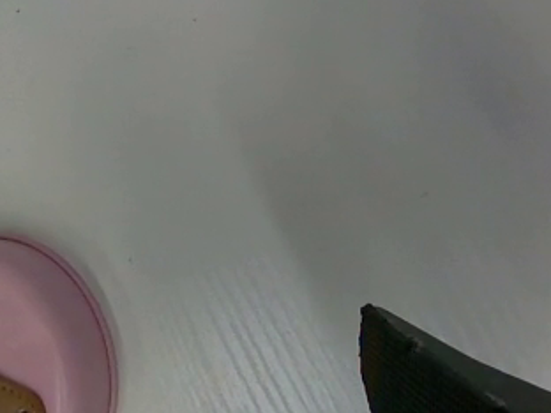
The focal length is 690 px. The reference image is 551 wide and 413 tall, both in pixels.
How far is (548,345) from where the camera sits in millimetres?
206

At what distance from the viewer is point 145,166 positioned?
0.800 ft

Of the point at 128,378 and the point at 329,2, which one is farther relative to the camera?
the point at 128,378

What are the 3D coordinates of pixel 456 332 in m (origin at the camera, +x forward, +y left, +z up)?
(0.213, -0.052, -0.037)

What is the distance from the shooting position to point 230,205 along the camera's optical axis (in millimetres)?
234

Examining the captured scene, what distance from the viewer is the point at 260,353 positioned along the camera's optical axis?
23.1cm

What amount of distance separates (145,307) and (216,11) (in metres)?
0.11

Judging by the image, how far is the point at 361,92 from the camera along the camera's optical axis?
0.22 meters

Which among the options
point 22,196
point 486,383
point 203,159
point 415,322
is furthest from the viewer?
point 22,196

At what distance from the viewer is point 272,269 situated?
230 millimetres

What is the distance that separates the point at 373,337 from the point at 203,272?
0.10 m

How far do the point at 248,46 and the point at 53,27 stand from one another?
79mm

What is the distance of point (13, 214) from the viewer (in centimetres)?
26.1

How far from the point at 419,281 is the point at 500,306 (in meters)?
0.02

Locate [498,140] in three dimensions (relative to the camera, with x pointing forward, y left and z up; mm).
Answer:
(210, -63, 19)

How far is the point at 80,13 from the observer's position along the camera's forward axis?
0.826 feet

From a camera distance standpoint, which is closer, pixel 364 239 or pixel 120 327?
pixel 364 239

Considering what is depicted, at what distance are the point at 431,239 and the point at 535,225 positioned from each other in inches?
1.11

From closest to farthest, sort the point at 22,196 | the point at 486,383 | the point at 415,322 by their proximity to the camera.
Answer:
the point at 486,383
the point at 415,322
the point at 22,196

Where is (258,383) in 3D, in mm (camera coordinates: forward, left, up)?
(231, 6, -59)

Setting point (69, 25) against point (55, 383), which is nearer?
point (55, 383)

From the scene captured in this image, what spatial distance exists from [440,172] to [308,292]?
5.5 cm

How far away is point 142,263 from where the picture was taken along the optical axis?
9.60 inches
